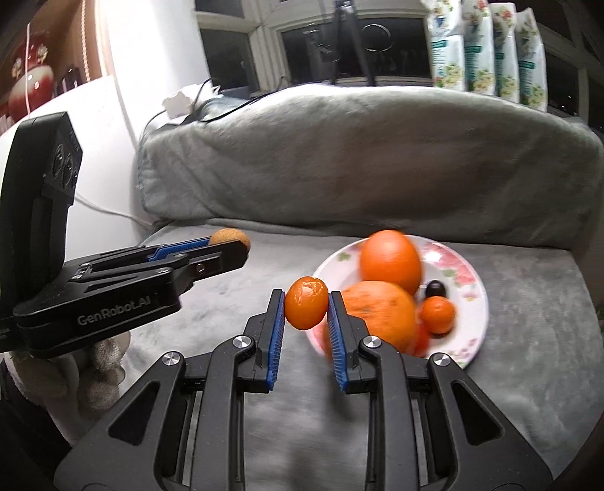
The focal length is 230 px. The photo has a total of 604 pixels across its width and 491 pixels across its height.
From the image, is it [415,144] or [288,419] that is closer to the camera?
[288,419]

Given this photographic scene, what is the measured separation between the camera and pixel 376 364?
0.227 ft

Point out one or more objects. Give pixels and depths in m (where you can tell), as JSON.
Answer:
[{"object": "plate", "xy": [476, 298], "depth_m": 0.173}, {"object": "white wall", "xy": [94, 125]}]

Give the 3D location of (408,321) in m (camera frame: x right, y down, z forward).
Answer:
(0.069, 0.054, 0.135)

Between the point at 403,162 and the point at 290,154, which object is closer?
the point at 403,162

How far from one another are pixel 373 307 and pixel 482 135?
0.224 m

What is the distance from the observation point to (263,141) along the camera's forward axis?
0.273m

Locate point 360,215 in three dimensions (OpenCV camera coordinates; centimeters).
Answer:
(7.5, -3.0, 30.1)

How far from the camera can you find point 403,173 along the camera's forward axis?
0.798 ft

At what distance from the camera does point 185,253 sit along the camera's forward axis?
0.119 m

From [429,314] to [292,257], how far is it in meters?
0.192

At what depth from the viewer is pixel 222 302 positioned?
273 mm

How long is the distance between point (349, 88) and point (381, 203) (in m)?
0.148

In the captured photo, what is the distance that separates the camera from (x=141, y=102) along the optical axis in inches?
14.38

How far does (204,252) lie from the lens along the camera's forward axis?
0.420 ft

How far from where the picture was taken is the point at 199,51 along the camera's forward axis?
18.48 inches

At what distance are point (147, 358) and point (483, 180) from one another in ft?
1.523

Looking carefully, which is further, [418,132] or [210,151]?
[210,151]
